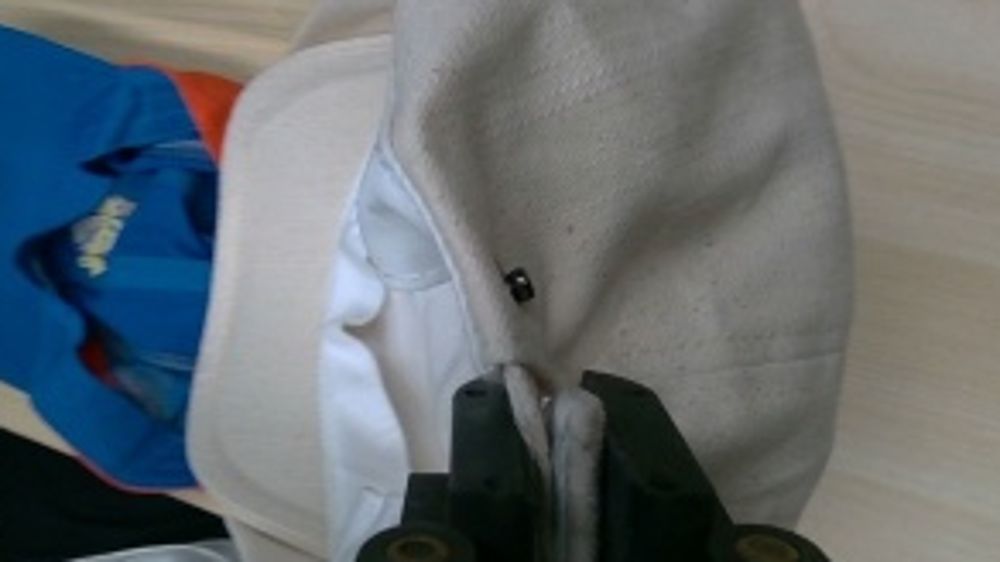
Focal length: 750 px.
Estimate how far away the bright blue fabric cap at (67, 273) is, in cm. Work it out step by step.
True size ≈ 16.6 cm
Endpoints: (60, 433), (77, 53)
Apparent size = √((77 − 60)² + (433 − 53)²) = 380 px
Depth = focal length × true size / apparent size = 750 × 16.6 / 380 = 32.8 cm
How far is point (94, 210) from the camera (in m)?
0.331
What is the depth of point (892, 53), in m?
0.240
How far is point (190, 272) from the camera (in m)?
0.307
